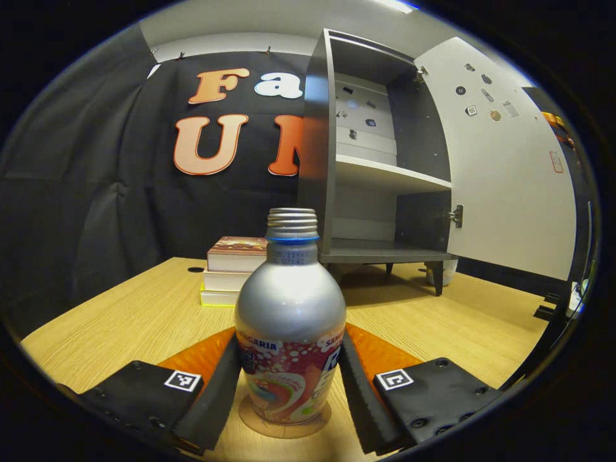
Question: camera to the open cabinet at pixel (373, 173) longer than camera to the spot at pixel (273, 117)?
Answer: No.

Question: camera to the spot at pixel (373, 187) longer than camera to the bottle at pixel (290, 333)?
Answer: Yes.

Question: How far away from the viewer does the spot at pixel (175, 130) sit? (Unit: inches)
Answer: 25.1 inches from the camera.

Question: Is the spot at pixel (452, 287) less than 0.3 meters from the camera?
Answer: No.

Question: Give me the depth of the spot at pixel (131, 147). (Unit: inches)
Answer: Depth: 21.9 inches.

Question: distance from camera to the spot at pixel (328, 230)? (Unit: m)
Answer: Around 0.374 meters.

